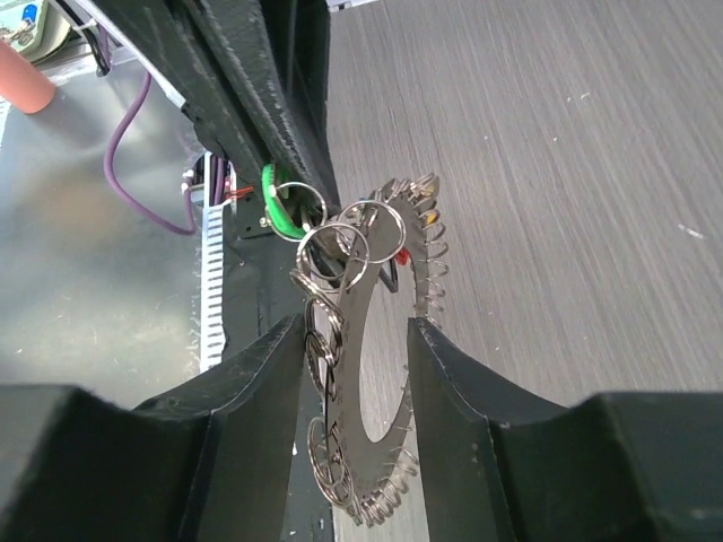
What's the camera depth reading for the point at [136, 303] in centimeters? Answer in a sentence. The camera is separated from the point at [136, 303] by 51.0 cm.
Distance between the point at [539, 212] and the point at [438, 472] please
(Unit: centimeters) Answer in a sentence. In the real scene, the point at [539, 212] and the point at [438, 472] are separated by 40.9 cm, point to point.
Looking at this photo, is the point at [215, 456] or the point at [589, 24] farther from where the picture was taken? Answer in a sentence. Seen from the camera, of the point at [215, 456] and the point at [589, 24] the further one is the point at [589, 24].
How far from the camera would you say the point at [539, 212] is in centimeters? Answer in a sentence. Seen from the camera, the point at [539, 212] lies at a depth of 45.1 cm.
Estimate the distance between the camera and the point at [478, 73]. (Unit: centimeters) Answer in a sentence. The distance between the camera and the point at [478, 73] comes out to 53.0 cm.
